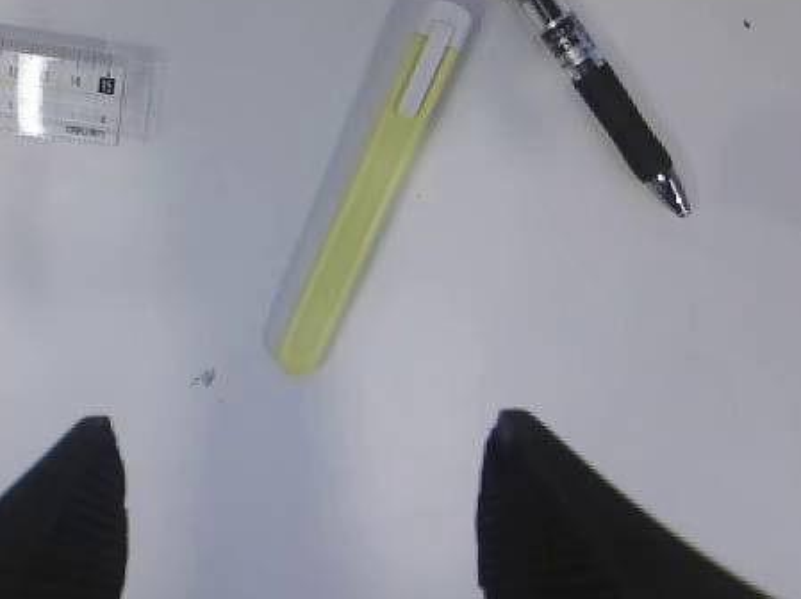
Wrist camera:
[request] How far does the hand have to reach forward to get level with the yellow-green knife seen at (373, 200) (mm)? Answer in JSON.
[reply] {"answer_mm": 161}
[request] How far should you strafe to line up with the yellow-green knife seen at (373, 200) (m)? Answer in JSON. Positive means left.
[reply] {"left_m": -0.028}
